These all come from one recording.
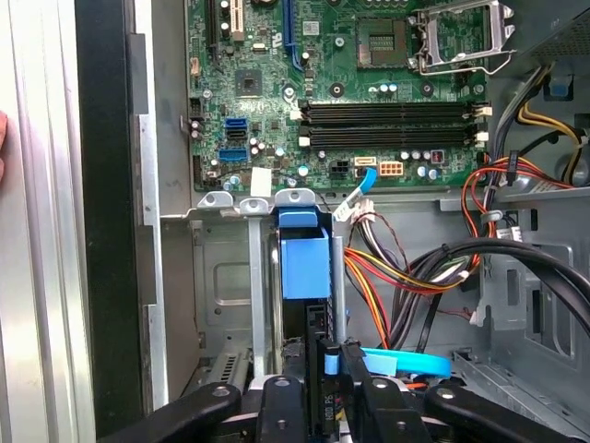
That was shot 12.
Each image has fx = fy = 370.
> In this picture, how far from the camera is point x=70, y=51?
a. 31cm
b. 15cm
a
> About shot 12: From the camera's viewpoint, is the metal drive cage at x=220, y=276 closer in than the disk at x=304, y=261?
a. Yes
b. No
b
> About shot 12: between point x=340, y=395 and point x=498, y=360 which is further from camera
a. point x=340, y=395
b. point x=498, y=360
b
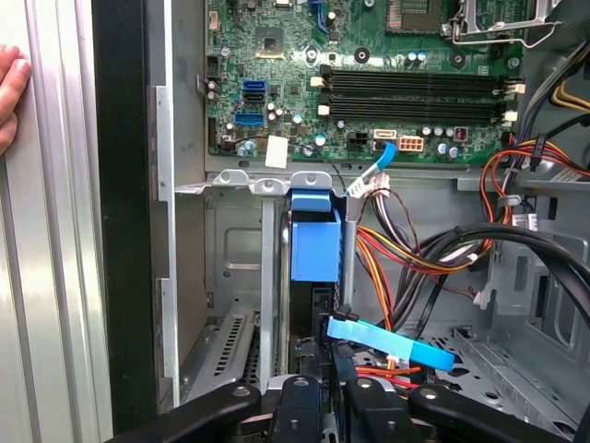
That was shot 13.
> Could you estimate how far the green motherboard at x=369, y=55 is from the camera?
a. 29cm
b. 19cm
a
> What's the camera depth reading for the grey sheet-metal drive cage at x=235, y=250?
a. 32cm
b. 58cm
a
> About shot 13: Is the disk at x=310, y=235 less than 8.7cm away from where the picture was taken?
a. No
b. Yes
a
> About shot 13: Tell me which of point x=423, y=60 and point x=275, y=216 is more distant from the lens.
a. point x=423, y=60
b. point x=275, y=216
a
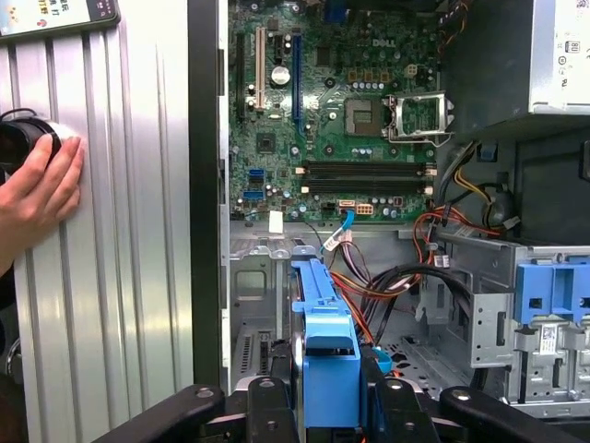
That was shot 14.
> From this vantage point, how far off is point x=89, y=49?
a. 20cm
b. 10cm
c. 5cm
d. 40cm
d
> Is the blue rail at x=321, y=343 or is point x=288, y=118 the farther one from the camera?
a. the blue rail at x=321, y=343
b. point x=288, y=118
b
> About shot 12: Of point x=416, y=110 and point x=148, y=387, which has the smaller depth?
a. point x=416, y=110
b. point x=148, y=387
b
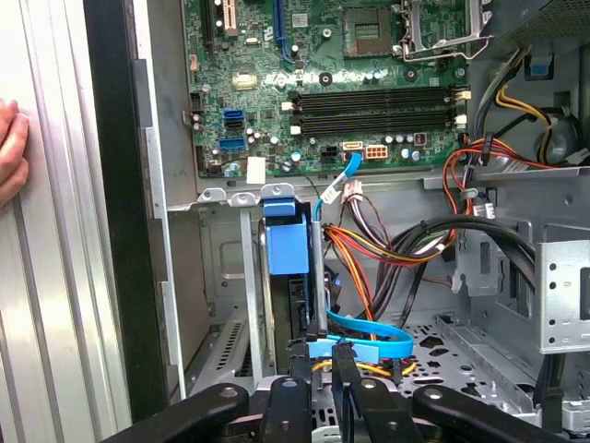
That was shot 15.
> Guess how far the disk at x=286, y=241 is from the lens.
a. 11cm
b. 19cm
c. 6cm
b
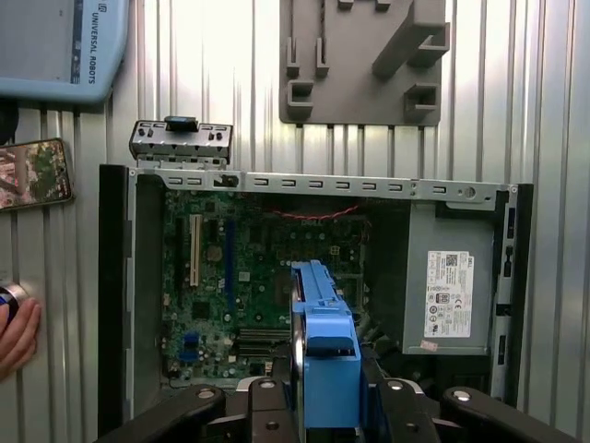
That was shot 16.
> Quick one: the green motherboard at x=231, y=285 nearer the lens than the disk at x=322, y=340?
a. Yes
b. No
b
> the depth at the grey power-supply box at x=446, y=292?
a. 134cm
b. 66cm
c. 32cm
c
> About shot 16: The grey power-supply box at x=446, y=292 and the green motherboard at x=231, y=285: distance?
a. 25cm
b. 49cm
a
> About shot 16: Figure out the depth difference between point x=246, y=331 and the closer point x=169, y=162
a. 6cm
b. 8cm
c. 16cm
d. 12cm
d
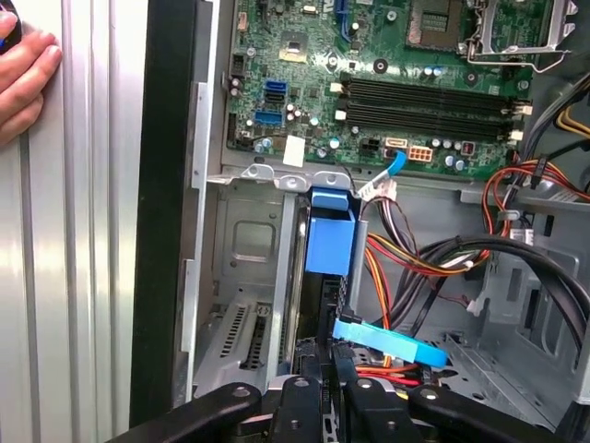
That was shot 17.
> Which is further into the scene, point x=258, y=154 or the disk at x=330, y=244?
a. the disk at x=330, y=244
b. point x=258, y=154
b
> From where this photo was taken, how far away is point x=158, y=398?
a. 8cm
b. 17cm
b
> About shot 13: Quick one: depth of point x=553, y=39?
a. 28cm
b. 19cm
a
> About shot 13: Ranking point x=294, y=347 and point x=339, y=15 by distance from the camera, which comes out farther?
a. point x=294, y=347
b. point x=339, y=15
b
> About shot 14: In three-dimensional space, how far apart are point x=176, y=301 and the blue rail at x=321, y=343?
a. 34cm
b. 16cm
a
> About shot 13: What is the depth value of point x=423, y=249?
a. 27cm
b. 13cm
a
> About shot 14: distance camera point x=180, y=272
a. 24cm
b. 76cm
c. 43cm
c
